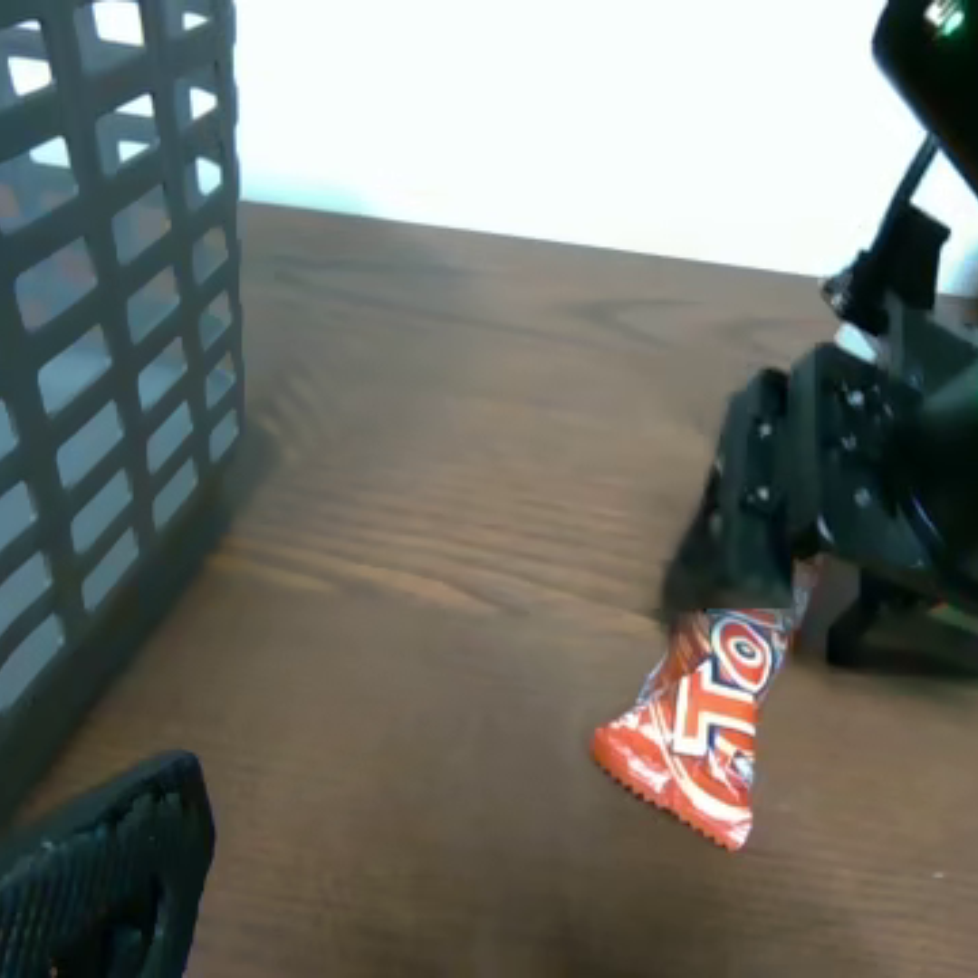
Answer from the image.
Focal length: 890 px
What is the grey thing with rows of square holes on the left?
A plastic basket

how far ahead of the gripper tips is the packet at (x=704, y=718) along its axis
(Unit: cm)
14.4 centimeters.

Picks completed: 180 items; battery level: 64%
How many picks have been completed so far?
180 items

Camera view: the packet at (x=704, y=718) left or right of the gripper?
Right.

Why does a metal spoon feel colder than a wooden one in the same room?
Metal conducts heat away from your hand faster than wood does.

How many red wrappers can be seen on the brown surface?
There is one red wrapper on the surface.

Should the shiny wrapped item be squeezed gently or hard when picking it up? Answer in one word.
Gently

